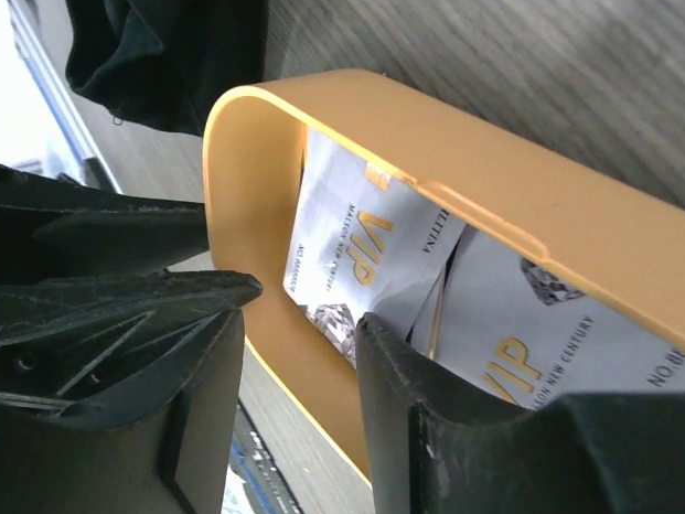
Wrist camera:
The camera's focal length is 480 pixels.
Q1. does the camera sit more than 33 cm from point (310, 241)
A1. no

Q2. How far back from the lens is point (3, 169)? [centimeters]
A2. 14.6 cm

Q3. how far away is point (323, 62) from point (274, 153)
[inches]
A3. 1.3 in

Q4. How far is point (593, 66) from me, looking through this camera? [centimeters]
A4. 9.9 cm

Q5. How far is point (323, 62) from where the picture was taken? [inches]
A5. 6.1 in

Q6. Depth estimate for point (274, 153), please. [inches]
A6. 6.1 in

